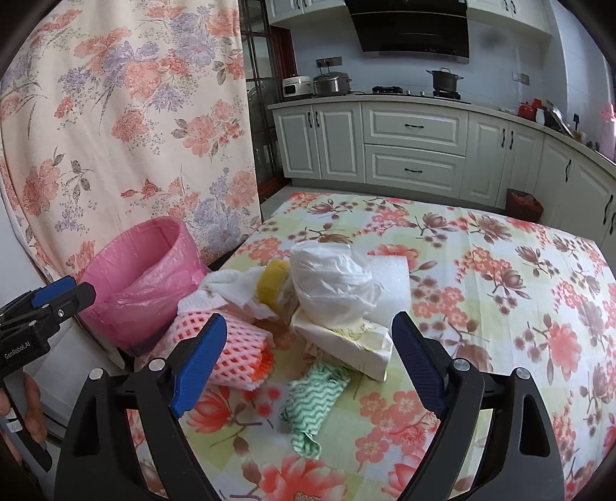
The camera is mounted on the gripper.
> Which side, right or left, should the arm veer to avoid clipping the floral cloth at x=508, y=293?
left
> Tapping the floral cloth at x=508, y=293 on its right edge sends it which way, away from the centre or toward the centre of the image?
toward the centre
